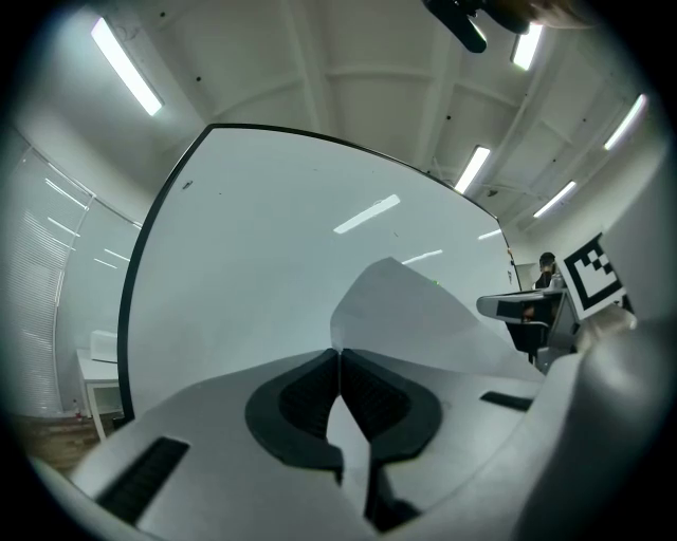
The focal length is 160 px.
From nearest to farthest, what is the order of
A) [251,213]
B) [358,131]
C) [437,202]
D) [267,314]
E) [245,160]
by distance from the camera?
[267,314] < [251,213] < [245,160] < [437,202] < [358,131]

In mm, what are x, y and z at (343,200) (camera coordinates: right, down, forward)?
(8, -126, 273)

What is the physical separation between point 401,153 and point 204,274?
3.335 m

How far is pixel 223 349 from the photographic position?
0.488 feet

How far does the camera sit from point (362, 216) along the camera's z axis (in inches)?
10.80

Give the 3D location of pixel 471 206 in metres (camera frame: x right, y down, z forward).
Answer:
(0.523, -0.253, 0.499)

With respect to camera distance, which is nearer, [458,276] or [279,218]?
[279,218]

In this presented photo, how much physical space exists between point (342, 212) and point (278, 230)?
110 mm

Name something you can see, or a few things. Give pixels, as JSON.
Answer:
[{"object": "paper", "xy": [413, 317]}]

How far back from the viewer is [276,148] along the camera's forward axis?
0.885ft

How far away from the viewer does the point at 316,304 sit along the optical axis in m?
0.199

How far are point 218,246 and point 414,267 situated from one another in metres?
0.312

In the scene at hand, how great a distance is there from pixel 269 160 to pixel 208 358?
1.090 feet

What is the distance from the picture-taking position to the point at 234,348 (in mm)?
153

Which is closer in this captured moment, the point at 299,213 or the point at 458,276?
the point at 299,213

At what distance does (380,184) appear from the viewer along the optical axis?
12.83 inches

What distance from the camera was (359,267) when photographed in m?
0.237

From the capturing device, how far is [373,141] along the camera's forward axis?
7.293 ft
